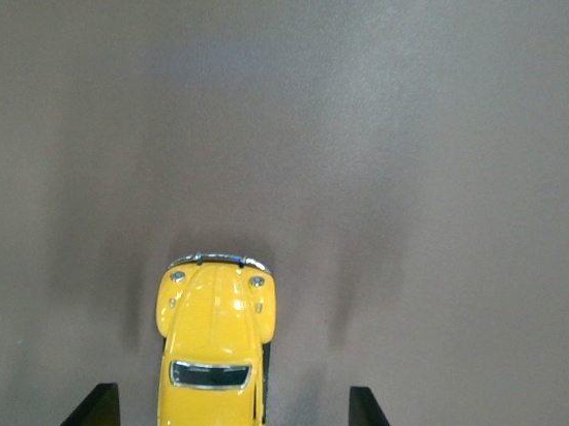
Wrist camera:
<question>fingertips—the car at (x=212, y=382) distance?</question>
<answer>28mm.</answer>
